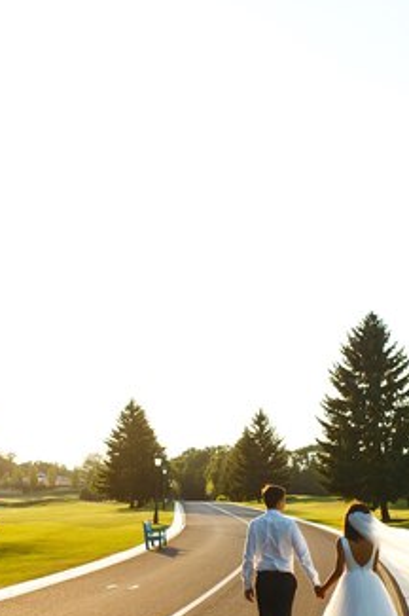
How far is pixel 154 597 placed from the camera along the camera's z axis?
1615 cm

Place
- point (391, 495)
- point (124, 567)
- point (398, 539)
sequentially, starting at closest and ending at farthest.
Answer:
1. point (398, 539)
2. point (124, 567)
3. point (391, 495)

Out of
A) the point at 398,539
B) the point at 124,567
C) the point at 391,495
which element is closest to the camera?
the point at 398,539

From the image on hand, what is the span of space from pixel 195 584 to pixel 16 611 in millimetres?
5386

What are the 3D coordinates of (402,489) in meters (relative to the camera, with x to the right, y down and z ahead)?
(13.14, 12.11, 54.90)

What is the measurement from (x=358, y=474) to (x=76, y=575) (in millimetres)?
37337

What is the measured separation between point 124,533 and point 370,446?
20.9 m

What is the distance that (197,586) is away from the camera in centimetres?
1824

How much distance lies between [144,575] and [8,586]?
12.6 feet

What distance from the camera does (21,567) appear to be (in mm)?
23836

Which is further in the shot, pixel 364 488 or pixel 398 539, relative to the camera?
pixel 364 488

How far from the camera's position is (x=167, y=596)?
16446 millimetres

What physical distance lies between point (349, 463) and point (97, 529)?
60.4 feet

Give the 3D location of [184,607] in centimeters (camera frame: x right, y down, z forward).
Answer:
(-36, 542, 1469)

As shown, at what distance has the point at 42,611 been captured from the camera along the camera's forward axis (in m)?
14.3

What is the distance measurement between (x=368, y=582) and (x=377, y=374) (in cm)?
5141

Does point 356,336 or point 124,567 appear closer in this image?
point 124,567

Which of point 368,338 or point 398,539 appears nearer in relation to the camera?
point 398,539

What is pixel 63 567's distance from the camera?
2341 centimetres

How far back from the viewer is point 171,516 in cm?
6518

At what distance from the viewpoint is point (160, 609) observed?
47.3 ft

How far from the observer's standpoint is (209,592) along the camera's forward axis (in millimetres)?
17140

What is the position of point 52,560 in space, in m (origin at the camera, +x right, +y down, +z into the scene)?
(-5.01, 8.28, 26.72)
